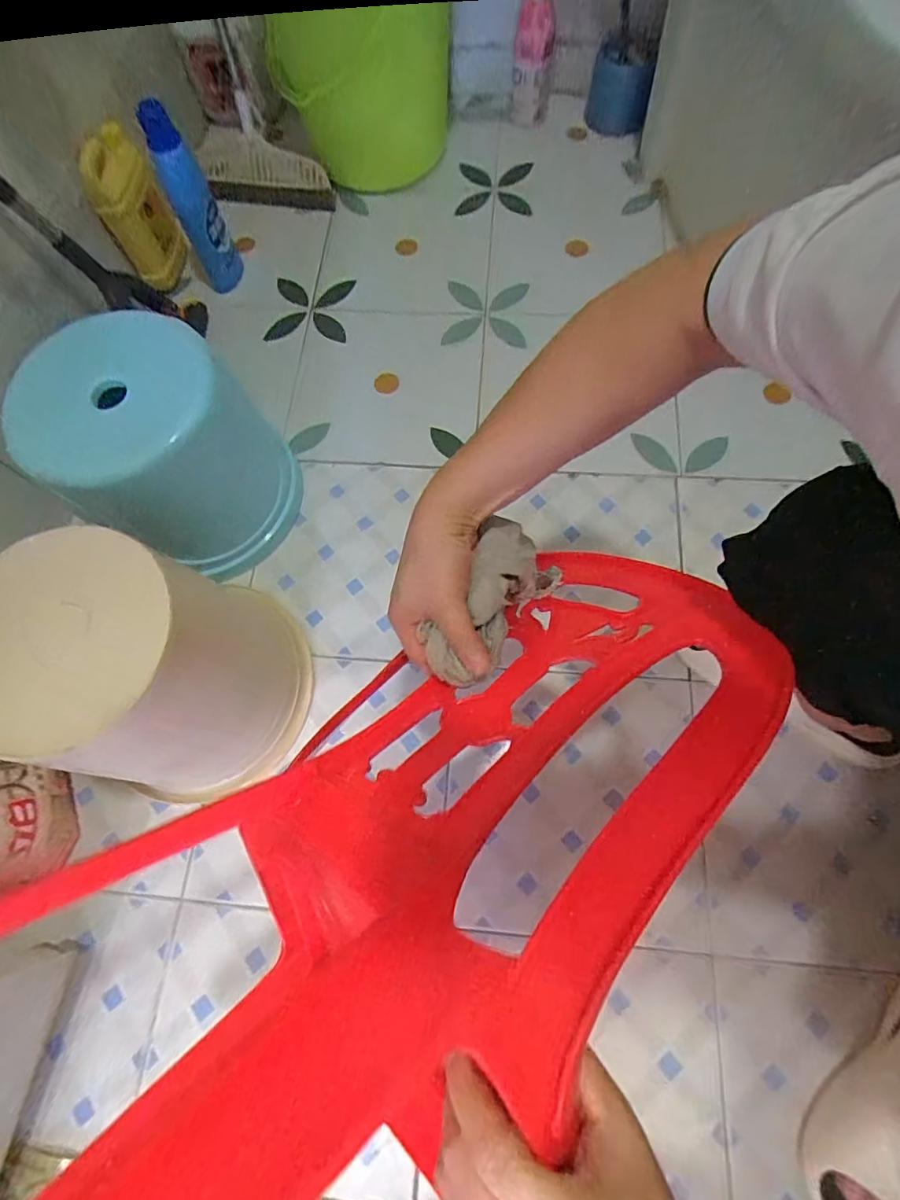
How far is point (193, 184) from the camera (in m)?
0.811
